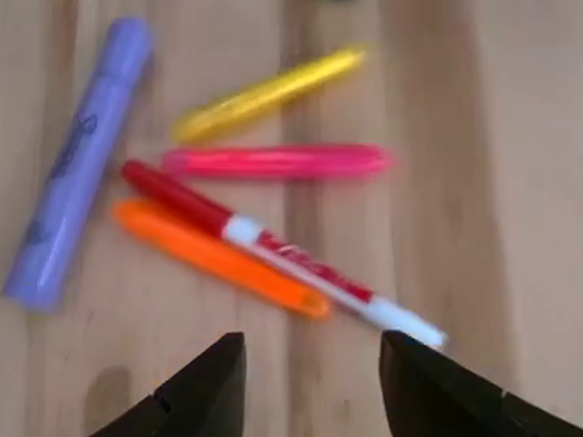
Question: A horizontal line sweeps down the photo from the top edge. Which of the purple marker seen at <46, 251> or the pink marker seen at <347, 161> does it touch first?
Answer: the pink marker

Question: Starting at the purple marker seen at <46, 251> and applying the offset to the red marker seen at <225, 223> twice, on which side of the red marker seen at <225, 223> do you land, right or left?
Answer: right

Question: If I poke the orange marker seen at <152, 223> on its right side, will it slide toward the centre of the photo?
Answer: no

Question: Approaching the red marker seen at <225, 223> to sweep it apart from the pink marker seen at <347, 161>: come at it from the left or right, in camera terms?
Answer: right

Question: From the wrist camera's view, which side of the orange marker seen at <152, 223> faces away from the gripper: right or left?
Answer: left

